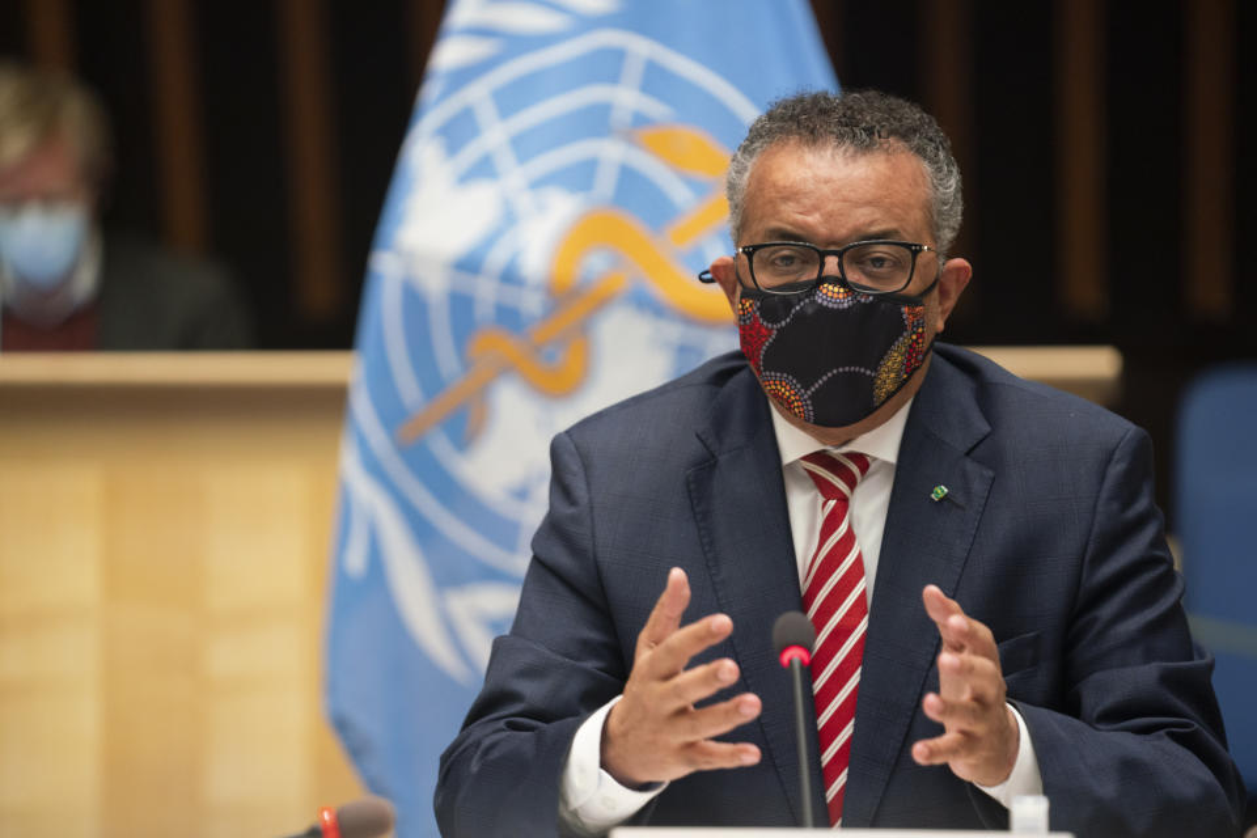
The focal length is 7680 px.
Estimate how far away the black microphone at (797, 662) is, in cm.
541.9
